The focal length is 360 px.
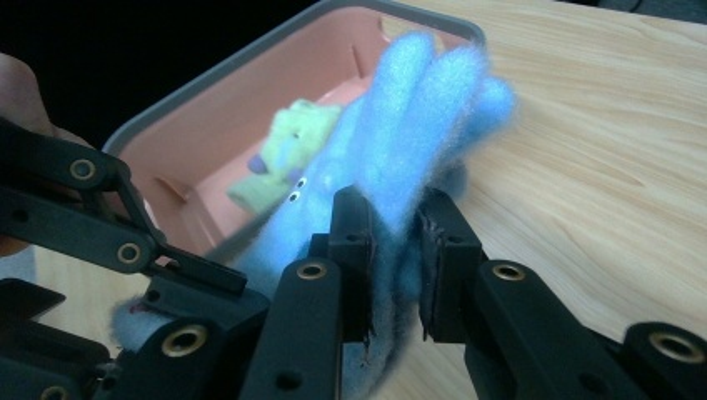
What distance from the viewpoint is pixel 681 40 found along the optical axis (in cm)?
31.2

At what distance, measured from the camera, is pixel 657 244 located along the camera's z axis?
0.706 feet

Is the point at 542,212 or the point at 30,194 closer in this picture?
the point at 30,194

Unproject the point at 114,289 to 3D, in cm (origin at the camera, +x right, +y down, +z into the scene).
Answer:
(-20.8, 7.8, 31.4)

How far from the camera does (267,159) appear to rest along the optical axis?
1.096 ft

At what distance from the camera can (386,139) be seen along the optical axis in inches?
3.53

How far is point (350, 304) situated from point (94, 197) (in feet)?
0.219

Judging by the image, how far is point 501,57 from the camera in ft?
1.198

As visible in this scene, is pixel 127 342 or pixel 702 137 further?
pixel 702 137

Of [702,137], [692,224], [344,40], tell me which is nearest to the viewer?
[692,224]

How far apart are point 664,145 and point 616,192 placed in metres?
0.055

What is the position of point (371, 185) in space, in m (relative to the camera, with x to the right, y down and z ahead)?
(0.005, -0.003, 0.092)

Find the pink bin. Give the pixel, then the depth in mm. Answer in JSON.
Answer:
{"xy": [207, 100], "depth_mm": 330}

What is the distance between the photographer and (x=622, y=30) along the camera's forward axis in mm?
341

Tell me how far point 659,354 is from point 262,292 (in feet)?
0.291

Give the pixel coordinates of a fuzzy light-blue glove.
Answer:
(417, 107)

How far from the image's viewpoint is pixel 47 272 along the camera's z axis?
1.147 feet

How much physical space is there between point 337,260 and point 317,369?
2.7 centimetres

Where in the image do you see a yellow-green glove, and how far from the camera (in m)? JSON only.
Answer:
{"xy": [287, 150], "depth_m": 0.317}

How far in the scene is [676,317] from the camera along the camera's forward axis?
0.625ft
